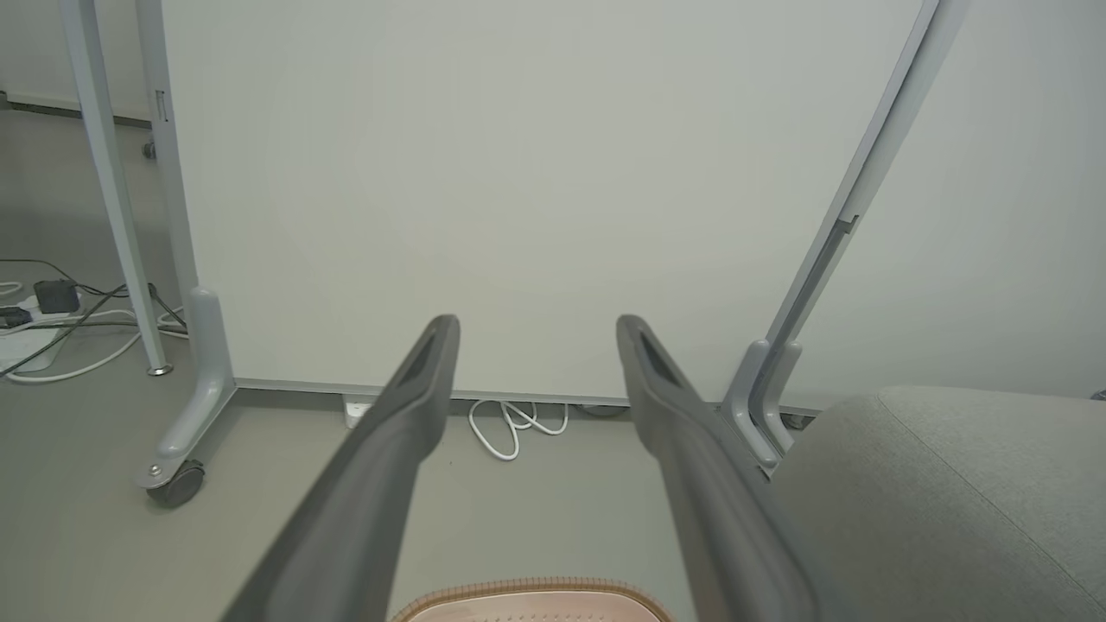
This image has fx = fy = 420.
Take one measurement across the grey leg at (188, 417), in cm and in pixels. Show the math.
True size ≈ 23.7 cm
Opposite edges: (171, 478), (220, 313)
Size in the image = √((220 − 171)² + (478 − 313)²) = 172 px
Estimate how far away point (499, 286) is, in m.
0.681
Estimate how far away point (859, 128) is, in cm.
64.3
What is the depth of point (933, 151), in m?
0.675
